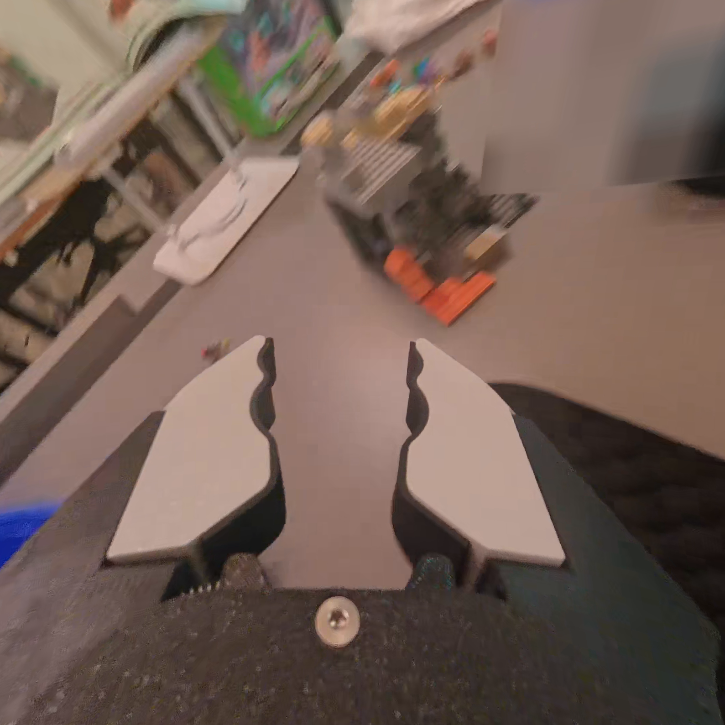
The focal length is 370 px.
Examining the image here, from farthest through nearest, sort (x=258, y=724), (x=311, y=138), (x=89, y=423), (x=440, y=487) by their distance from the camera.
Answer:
(x=89, y=423), (x=311, y=138), (x=440, y=487), (x=258, y=724)

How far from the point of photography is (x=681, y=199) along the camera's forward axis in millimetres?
259

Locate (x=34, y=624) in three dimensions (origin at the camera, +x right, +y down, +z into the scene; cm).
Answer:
(-4.6, 3.7, 4.8)

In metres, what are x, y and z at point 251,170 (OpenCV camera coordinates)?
(-0.172, -0.294, 0.560)

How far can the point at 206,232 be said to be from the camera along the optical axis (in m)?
0.508

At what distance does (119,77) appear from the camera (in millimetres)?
371

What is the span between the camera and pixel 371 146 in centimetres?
26.4

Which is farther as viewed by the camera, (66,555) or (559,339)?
(559,339)

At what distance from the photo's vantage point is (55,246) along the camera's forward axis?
1.593m

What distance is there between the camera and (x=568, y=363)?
0.234m

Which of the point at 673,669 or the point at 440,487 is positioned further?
the point at 440,487

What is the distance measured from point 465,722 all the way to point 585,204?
333mm

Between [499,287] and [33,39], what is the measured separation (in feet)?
1.586

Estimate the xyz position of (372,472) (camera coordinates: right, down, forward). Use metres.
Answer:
(0.006, 0.074, 0.248)

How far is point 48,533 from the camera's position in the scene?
0.196 ft

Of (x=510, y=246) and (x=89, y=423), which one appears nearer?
(x=510, y=246)

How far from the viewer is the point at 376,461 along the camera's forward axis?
25.1 cm

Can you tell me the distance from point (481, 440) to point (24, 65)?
521mm

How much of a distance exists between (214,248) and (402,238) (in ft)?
1.034

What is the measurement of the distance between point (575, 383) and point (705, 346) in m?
0.066

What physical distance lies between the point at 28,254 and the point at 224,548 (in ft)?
6.650

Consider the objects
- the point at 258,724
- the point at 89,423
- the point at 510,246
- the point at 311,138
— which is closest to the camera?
the point at 258,724

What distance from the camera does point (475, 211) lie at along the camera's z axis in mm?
306
